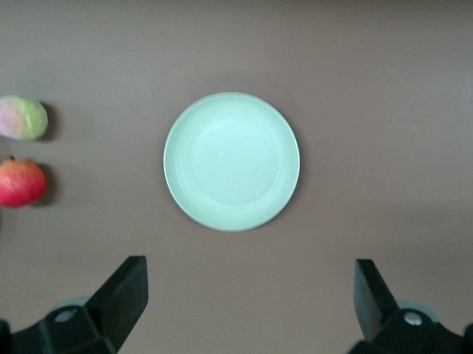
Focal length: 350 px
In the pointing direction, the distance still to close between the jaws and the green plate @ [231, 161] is 0.435m.
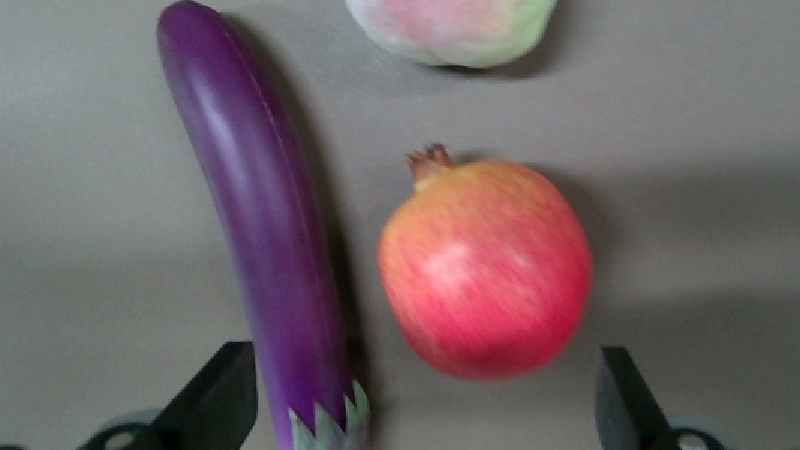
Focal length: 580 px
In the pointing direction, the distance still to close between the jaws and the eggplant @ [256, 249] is 0.065m.
